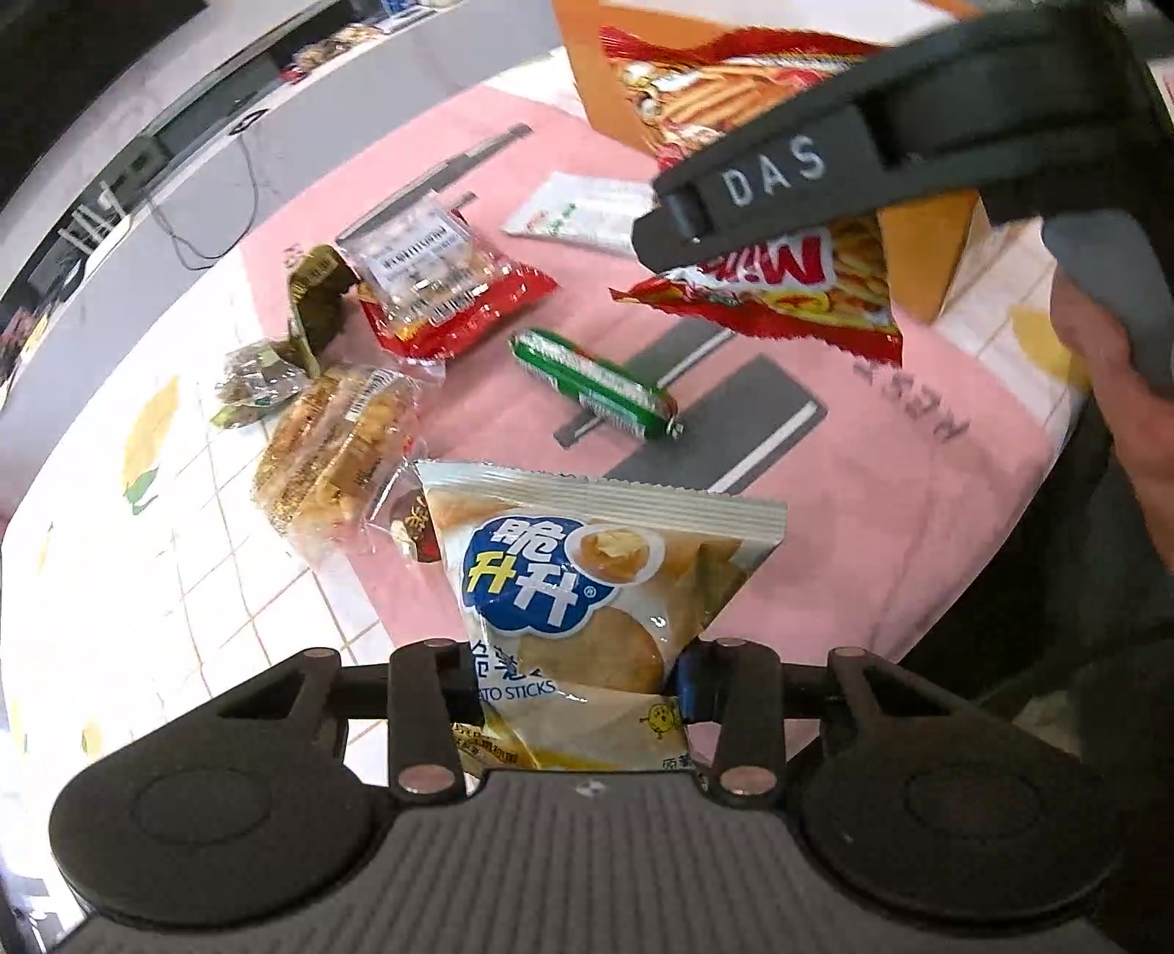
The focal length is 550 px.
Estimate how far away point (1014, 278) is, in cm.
21.6
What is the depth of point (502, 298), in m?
0.259
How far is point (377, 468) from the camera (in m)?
0.227
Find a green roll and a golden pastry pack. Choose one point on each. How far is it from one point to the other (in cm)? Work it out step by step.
Green roll: pixel (595, 386), depth ≈ 22.0 cm
Golden pastry pack: pixel (338, 448), depth ≈ 22.2 cm
Difference in the image plane ≈ 11.4 cm
Depth difference = 22.2 − 22.0 = 0.2 cm
Distance = √(difference in the image plane² + depth difference²) = √(11.4² + 0.2²) = 11.4 cm
